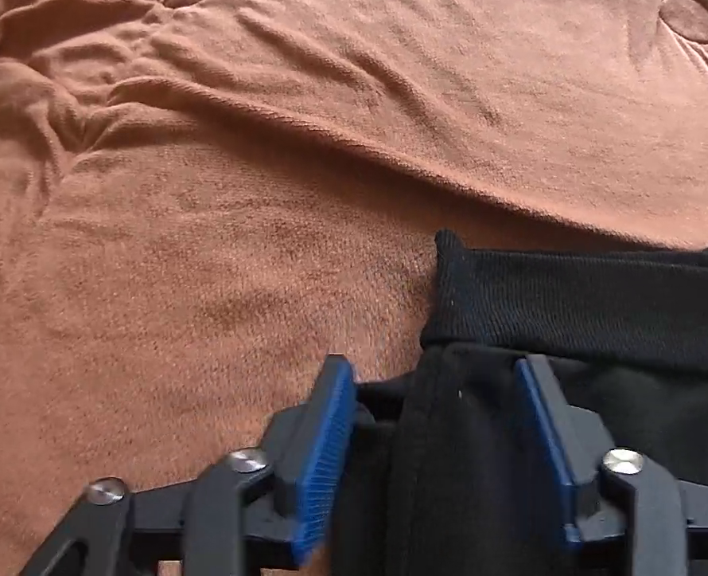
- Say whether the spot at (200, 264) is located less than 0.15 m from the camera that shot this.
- no
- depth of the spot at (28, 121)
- Approximately 0.256 m.
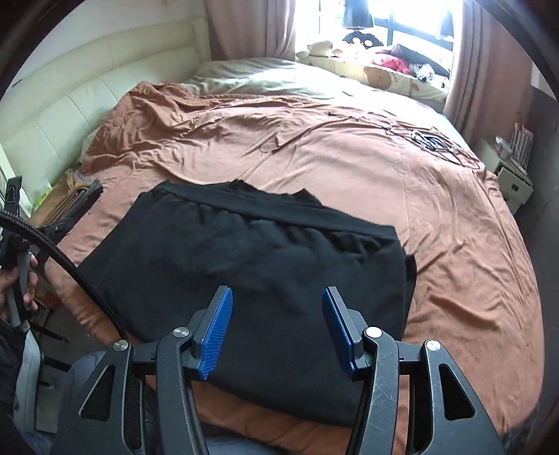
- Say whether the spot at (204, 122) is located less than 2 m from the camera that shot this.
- yes
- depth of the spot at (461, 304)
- Approximately 0.329 m.
